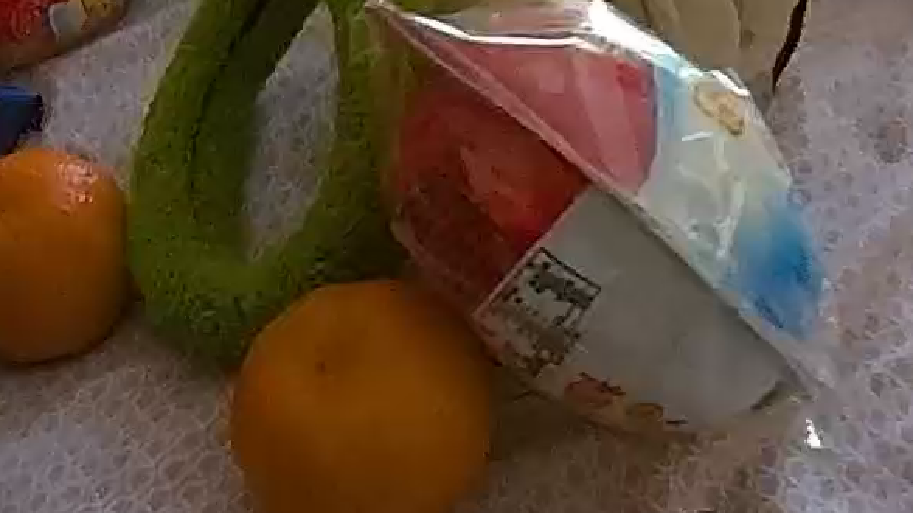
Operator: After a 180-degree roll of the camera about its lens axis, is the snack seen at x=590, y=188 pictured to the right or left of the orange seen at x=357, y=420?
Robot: left
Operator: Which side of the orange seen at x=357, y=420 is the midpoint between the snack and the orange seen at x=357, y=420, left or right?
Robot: right
